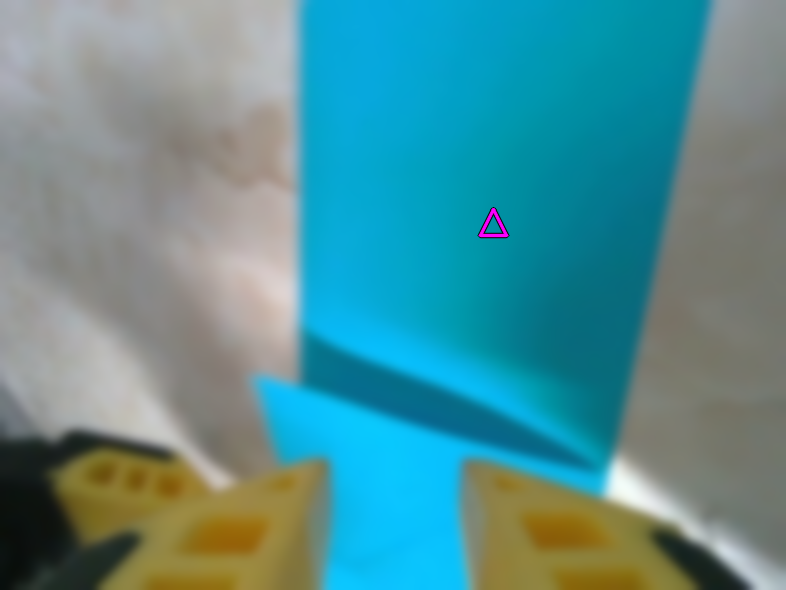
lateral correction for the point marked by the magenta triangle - Right
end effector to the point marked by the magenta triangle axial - 3 centimeters
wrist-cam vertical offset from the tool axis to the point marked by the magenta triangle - Up 4 centimeters
